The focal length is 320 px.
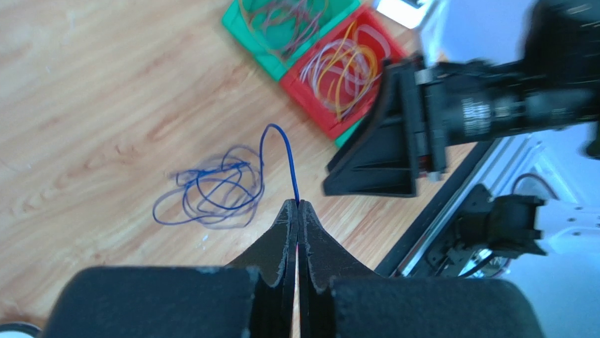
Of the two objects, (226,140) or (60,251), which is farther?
(226,140)

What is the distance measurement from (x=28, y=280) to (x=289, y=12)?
1.583 ft

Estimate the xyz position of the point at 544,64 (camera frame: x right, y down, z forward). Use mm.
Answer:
(149, -64, 194)

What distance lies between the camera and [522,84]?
22.0cm

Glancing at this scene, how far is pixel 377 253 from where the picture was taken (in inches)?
20.21

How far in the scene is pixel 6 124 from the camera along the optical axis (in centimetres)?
37.4

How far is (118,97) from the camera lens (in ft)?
1.390

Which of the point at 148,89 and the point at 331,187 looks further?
the point at 148,89

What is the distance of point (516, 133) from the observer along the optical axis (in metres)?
0.235

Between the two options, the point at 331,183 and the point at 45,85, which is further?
the point at 45,85

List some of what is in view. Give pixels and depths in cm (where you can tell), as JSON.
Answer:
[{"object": "green bin", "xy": [290, 16], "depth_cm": 49.4}, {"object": "single strand", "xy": [291, 160]}, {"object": "red bin", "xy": [346, 64], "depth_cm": 51.6}]

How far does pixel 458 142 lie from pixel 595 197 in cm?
68.0

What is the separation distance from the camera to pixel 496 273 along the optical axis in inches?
22.87

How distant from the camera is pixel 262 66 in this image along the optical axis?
19.91 inches

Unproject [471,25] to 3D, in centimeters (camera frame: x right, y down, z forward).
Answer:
(34.5, -29.0, 64.5)

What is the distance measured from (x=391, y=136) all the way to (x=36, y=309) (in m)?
0.417

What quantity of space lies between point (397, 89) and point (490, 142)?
21.52 inches

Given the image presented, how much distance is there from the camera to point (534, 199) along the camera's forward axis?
1.475 feet
